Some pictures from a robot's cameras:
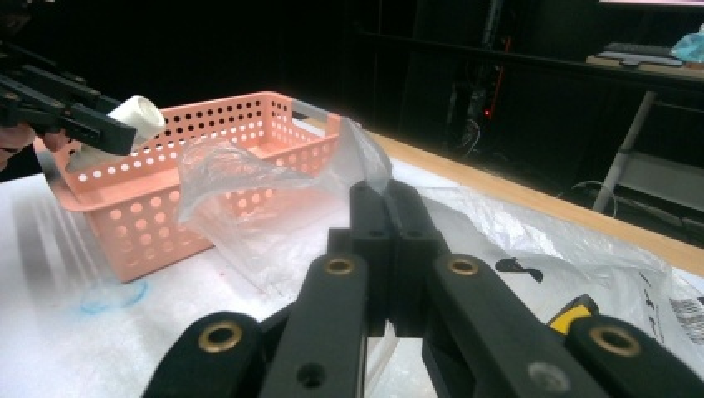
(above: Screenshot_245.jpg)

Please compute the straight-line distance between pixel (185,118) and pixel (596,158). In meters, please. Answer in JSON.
{"value_m": 1.60}
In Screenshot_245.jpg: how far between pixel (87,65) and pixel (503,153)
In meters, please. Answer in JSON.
{"value_m": 1.80}
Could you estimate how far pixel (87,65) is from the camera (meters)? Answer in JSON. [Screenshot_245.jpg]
{"value_m": 0.84}
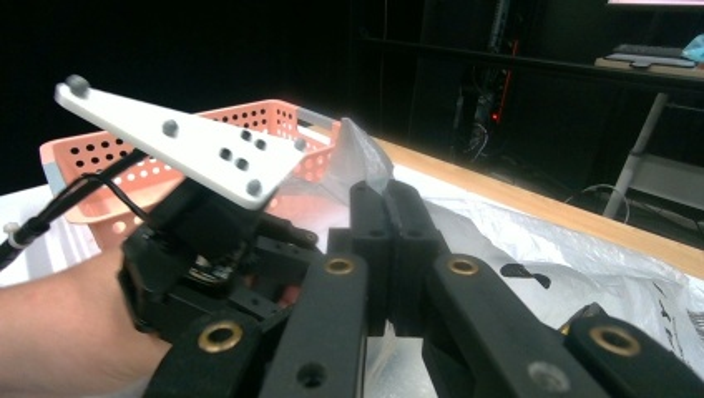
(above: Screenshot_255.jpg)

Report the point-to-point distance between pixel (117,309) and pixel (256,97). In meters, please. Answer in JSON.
{"value_m": 1.19}
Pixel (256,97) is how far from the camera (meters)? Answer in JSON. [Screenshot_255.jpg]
{"value_m": 1.25}
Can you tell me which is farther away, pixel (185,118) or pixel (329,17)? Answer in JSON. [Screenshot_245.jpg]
{"value": "pixel (329,17)"}
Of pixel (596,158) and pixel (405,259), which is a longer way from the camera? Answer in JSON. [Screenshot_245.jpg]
{"value": "pixel (596,158)"}
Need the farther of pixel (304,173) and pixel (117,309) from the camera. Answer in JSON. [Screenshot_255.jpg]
{"value": "pixel (304,173)"}
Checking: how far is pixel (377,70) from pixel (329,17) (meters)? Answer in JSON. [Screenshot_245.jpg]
{"value_m": 0.28}
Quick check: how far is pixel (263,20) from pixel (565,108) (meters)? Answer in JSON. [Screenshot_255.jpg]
{"value_m": 1.32}
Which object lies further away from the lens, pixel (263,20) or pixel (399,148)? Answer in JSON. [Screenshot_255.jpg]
{"value": "pixel (263,20)"}
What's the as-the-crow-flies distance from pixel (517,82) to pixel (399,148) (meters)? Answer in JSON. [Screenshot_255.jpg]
{"value_m": 1.48}
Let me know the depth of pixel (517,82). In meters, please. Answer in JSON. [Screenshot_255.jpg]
{"value_m": 1.81}
